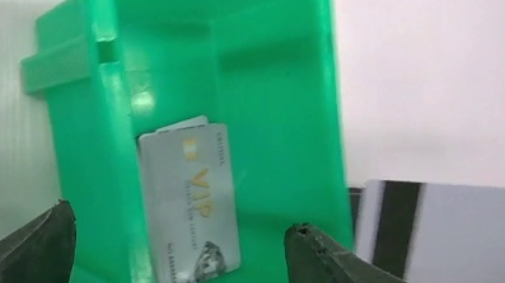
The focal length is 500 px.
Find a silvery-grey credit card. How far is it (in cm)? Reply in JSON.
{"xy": [192, 204], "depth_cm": 27.6}
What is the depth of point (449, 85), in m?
0.45
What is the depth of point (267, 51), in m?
0.25
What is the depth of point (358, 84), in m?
0.36
